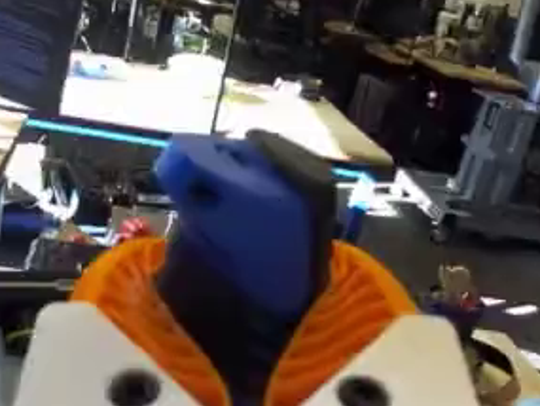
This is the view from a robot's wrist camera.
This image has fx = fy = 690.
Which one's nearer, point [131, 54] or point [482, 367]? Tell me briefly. Point [482, 367] is nearer.
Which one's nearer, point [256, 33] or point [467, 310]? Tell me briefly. Point [467, 310] is nearer.
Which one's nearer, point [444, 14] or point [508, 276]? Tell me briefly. Point [508, 276] is nearer.
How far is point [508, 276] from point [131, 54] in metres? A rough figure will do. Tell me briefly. That's roughly 2.5m.
